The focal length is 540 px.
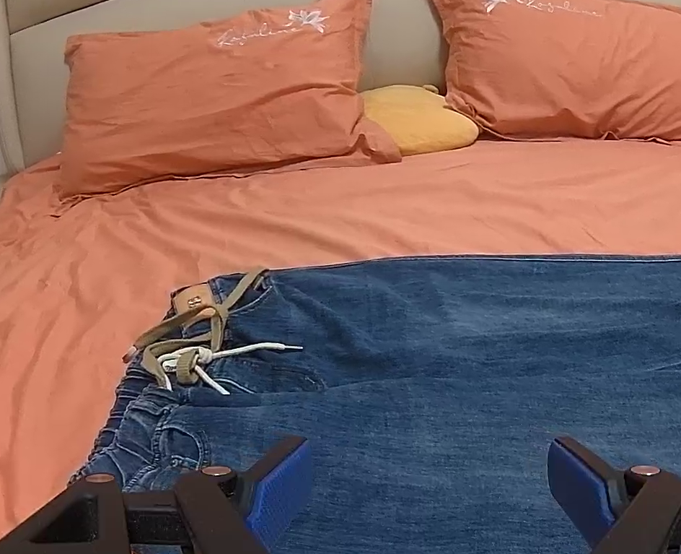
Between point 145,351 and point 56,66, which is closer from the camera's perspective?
point 145,351

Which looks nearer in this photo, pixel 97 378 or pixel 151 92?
pixel 97 378

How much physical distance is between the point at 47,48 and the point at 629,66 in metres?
1.422

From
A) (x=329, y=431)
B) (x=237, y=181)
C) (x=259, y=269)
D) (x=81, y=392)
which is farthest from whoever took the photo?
(x=237, y=181)

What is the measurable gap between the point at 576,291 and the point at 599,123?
58.8cm

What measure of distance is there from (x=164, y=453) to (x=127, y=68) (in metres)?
0.880

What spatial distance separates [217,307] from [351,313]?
159 mm

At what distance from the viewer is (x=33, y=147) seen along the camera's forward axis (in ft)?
4.186

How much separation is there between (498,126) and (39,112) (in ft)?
3.851

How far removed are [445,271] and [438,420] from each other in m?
0.244

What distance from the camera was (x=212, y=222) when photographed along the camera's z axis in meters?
0.847

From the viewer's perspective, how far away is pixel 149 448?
0.447 m

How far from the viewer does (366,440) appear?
43.9cm

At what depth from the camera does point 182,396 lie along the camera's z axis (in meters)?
0.503

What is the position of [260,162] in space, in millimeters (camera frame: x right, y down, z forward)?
(-157, -218, 994)

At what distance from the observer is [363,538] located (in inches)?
14.85

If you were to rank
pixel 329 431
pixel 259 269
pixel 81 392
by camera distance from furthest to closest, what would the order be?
pixel 259 269 > pixel 81 392 > pixel 329 431

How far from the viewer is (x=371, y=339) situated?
22.43 inches

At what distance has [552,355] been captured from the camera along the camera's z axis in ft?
1.684

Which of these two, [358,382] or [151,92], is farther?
[151,92]

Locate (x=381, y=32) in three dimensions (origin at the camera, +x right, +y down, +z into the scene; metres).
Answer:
(0.076, -0.566, 1.136)

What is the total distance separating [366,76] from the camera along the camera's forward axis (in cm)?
117.6

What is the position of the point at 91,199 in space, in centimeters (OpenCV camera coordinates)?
(-52.0, -16.3, 101.1)
